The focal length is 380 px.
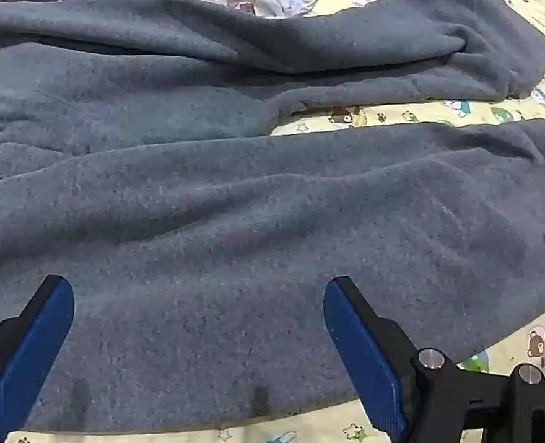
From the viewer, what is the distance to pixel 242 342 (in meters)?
0.179

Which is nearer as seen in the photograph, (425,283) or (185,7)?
(425,283)

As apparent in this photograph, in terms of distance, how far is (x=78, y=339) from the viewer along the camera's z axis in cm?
16.0

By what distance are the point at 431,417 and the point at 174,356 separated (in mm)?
135

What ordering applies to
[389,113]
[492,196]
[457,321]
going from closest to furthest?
1. [457,321]
2. [492,196]
3. [389,113]

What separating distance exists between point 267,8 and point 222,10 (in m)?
0.109

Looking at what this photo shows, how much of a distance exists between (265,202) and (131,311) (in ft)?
0.289

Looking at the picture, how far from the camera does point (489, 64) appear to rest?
0.985ft

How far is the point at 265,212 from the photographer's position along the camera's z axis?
19.8cm

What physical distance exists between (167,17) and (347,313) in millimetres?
239

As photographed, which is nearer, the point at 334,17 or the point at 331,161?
the point at 331,161

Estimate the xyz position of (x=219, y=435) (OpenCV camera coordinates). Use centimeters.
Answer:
(-2.2, 10.9, 17.1)

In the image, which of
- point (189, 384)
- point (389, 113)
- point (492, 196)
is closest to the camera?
point (189, 384)

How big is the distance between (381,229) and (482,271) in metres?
0.076

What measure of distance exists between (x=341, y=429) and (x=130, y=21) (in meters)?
0.299

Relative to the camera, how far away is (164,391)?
0.544 feet

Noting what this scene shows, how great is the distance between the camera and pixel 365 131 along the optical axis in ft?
0.797

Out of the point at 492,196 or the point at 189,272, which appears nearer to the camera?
the point at 189,272

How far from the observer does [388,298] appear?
7.86 inches

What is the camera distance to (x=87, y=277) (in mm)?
169

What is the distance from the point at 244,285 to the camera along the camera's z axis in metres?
0.186

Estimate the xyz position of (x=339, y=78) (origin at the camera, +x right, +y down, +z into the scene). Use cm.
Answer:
(5.5, -10.6, 27.5)

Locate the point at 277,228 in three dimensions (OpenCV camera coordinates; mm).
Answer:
(3, 4, 198)
